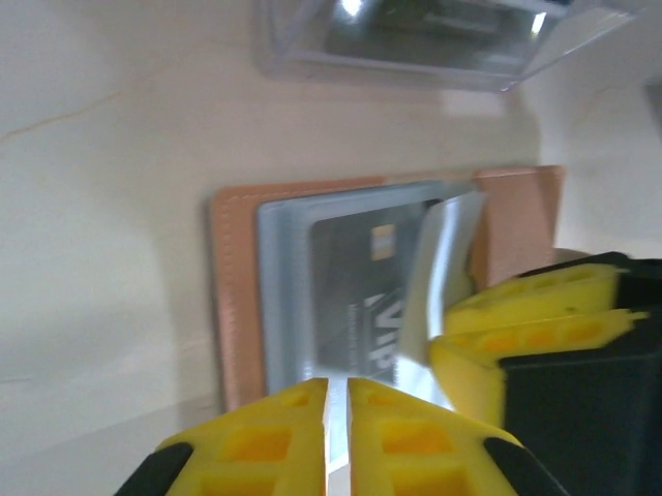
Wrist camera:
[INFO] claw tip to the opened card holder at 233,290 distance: 4 cm.
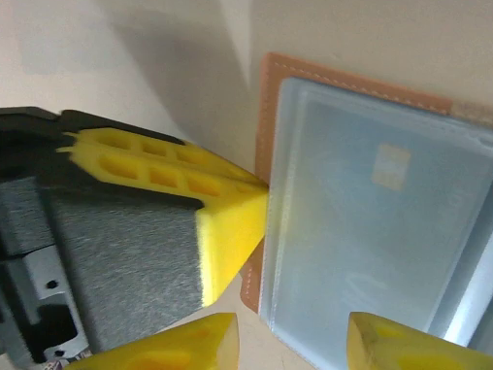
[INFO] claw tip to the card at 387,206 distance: 4 cm.
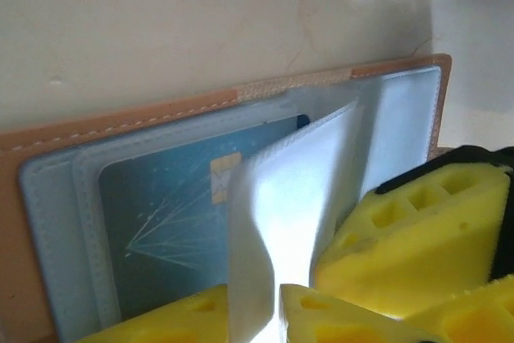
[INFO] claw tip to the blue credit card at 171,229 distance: 3 cm.
